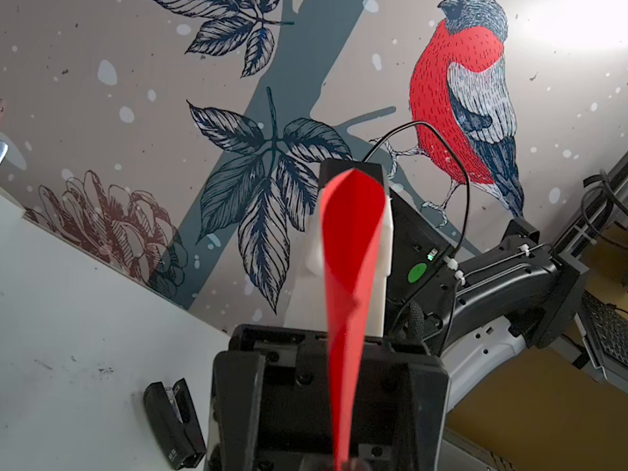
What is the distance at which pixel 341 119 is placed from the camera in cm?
72.1

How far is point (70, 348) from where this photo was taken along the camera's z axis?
56.2cm

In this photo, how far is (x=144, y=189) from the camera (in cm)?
76.6

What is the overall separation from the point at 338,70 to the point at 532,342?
46.8 centimetres

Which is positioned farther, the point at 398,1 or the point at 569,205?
the point at 569,205

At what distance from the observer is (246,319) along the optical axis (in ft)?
2.788

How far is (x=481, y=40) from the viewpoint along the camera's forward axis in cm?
67.6

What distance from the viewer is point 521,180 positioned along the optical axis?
751mm

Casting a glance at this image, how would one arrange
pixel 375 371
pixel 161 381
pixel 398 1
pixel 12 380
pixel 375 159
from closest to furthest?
pixel 375 371 → pixel 12 380 → pixel 161 381 → pixel 398 1 → pixel 375 159

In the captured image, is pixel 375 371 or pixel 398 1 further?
pixel 398 1

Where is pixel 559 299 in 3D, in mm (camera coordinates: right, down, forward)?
(263, 64, 451)

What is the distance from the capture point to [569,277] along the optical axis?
1.433 ft

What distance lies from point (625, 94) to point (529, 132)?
168 mm

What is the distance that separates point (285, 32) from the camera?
67.9 centimetres

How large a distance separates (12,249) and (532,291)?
2.208 ft

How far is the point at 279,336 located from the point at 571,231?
0.707m

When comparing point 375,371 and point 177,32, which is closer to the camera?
point 375,371

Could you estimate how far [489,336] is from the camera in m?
0.484

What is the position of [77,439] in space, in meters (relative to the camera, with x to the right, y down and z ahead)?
(-0.244, 0.199, 0.477)

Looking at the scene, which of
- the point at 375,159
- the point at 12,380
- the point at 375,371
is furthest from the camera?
the point at 375,159

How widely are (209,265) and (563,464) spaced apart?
36.47 inches

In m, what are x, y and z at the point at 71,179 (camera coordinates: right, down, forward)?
(-0.400, -0.087, 0.762)

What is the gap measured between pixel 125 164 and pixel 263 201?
23.2 cm
